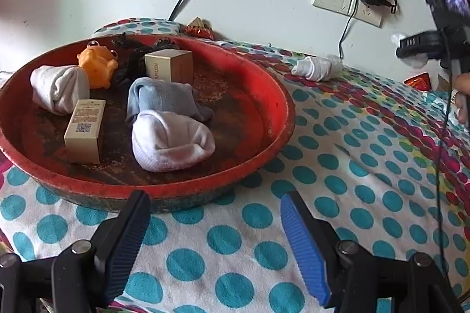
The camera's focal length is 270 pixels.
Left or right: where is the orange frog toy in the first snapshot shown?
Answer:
Left.
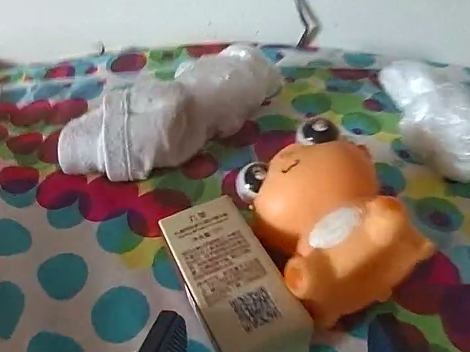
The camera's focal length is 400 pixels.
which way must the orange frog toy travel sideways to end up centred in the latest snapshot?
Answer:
Left.
